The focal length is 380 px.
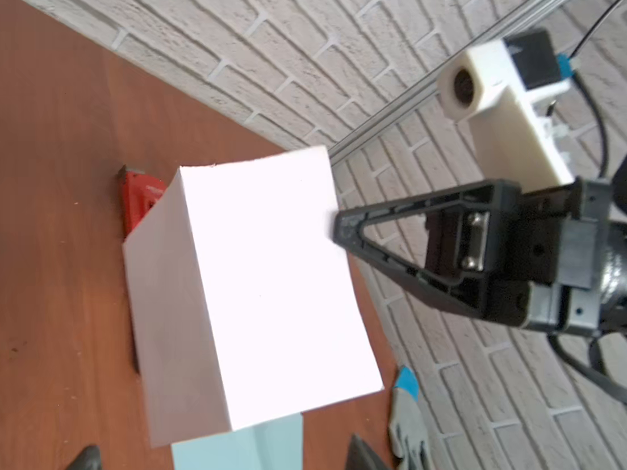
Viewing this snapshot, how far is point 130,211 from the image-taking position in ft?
1.264

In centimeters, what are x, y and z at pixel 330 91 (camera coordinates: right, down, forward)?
(2.6, -28.2, 84.2)

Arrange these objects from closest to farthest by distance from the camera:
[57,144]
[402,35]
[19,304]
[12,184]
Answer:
1. [19,304]
2. [12,184]
3. [57,144]
4. [402,35]

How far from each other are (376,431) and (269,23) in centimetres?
64.0

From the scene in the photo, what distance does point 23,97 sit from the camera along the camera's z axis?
34.8 cm

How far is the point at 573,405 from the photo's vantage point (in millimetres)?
734

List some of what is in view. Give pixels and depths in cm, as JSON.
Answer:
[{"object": "grey glove", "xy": [408, 429], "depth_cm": 69.2}, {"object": "letter", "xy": [268, 288], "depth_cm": 19.4}]

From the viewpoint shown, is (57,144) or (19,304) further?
(57,144)

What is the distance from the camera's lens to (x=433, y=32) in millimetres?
817

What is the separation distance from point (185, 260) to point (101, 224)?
0.232m

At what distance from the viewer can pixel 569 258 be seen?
0.191 m

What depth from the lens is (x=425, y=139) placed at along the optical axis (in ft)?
3.029

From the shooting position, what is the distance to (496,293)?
20.7cm

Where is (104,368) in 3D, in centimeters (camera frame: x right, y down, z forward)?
(-18.1, 10.9, 30.0)

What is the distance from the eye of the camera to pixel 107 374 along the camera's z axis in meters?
0.300

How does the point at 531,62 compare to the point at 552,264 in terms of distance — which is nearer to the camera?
the point at 552,264

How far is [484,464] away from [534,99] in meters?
0.744

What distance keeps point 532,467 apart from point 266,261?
29.96 inches
